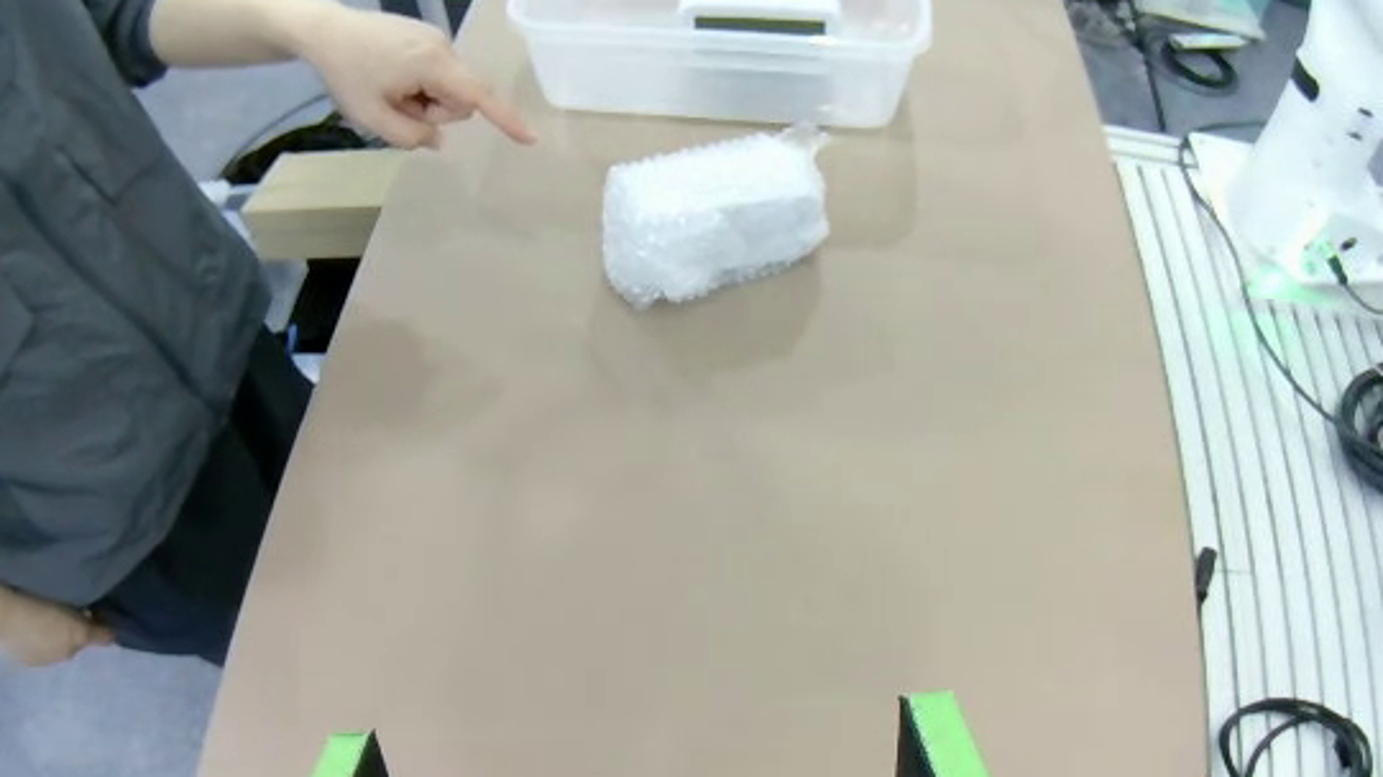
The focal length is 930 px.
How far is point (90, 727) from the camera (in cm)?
147.0
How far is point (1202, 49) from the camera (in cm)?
217.2
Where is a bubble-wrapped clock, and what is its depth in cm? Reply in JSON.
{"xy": [709, 226], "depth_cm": 57.8}
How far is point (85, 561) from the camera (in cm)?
63.1
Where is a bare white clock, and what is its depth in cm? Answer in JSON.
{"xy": [755, 3], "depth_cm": 69.5}
